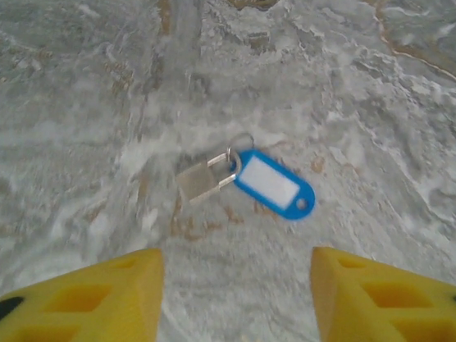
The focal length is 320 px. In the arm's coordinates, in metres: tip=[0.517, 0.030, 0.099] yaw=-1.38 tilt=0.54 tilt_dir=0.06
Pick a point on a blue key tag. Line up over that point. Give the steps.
Blue key tag: pixel (274, 185)
Spot straight below the gripper: (225, 225)
Error right in the image: about 0.026 m
Error up in the image: about 0.020 m
Image right, in the arm's axes = (cos(yaw), sin(yaw)) = (cos(-1.38), sin(-1.38)) = (0.190, -0.982)
Image up, in the arm's axes = (-sin(yaw), cos(yaw)) = (0.982, 0.190)
Move = error right * image right + error up * image up = 0.026 * (0.190, -0.982) + 0.020 * (0.982, 0.190) = (0.025, -0.022) m
Target = tip + move = (0.517, 0.030) + (0.025, -0.022) = (0.542, 0.008) m
Length of the move = sqrt(0.025^2 + (-0.022)^2) = 0.033 m
Lined up to begin with (within 0.02 m)? 0.033 >= 0.02, so no
